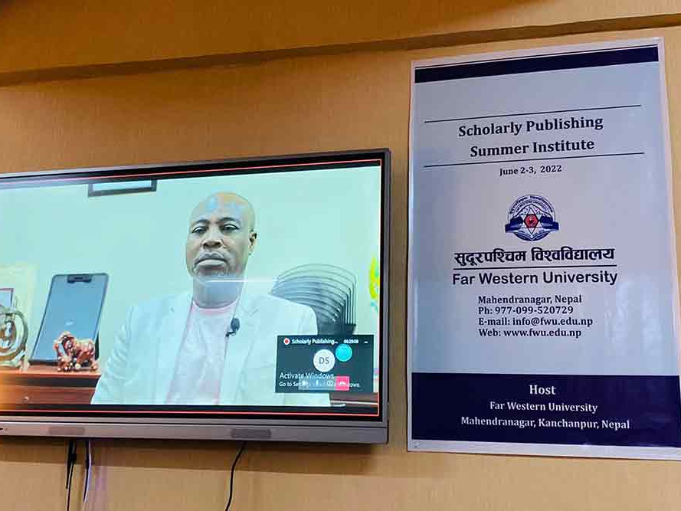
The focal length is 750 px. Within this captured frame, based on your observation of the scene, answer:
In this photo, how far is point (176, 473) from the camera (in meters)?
2.07

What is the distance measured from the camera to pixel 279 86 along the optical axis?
2.28m

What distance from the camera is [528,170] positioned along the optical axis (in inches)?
80.6

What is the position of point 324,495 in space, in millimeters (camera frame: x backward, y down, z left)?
(-1971, 629, 42)

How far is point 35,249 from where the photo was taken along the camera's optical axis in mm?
2218

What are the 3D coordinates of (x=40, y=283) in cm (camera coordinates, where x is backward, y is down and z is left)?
(-219, 8, 88)

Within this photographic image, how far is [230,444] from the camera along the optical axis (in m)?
2.05

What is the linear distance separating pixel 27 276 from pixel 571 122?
1613mm

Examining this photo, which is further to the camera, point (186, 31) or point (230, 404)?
point (186, 31)

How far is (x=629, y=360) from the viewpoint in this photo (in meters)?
1.88

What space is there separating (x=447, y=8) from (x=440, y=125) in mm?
348

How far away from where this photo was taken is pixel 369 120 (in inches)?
86.2

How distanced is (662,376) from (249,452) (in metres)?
1.08

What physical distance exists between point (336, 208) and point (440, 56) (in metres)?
0.56

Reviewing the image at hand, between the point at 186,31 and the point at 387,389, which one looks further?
the point at 186,31

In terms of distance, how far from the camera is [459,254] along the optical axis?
2.03 metres

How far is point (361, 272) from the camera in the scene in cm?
199

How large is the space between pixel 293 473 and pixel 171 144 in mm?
1053

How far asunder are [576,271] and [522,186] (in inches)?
10.7

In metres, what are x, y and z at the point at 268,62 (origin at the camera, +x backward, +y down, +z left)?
(-2.32, -0.60, 0.22)
